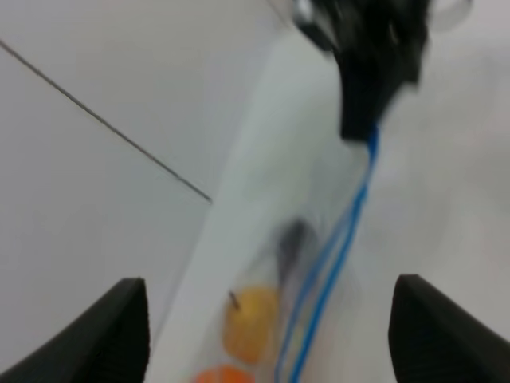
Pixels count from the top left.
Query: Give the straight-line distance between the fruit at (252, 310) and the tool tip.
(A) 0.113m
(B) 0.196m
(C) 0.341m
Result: C
